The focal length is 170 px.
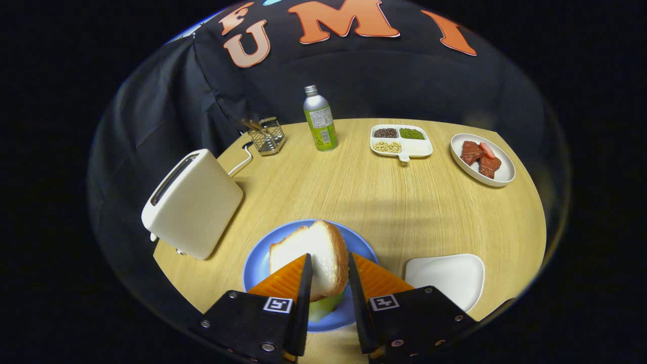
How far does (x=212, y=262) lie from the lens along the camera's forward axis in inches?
10.04

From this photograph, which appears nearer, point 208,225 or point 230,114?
point 208,225

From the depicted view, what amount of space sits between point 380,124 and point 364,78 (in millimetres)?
223

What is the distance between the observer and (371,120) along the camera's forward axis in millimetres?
527

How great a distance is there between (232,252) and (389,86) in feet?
2.40

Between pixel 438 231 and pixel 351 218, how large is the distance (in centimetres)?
15.4

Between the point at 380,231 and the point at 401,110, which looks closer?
the point at 380,231

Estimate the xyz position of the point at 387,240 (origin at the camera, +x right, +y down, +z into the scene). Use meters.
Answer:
(0.092, 0.092, 0.234)

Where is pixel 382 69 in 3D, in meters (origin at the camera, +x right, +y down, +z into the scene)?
(0.191, -0.482, 0.407)

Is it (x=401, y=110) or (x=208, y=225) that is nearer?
(x=208, y=225)

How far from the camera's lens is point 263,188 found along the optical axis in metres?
0.38

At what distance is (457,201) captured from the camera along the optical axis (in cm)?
24.3

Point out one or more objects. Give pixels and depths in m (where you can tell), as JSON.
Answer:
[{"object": "desk", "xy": [354, 192], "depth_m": 0.320}, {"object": "blue plate", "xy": [258, 268], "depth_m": 0.216}, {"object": "bottle", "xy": [320, 119], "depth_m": 0.360}, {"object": "toaster", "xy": [194, 202], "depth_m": 0.231}, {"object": "leafy greens", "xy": [323, 307]}]

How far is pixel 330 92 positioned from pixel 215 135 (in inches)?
30.62

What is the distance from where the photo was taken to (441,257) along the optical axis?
0.18 meters

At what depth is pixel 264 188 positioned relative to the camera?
38.2cm

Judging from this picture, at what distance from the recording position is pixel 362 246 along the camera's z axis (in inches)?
8.28

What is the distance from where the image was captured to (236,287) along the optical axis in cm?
20.9
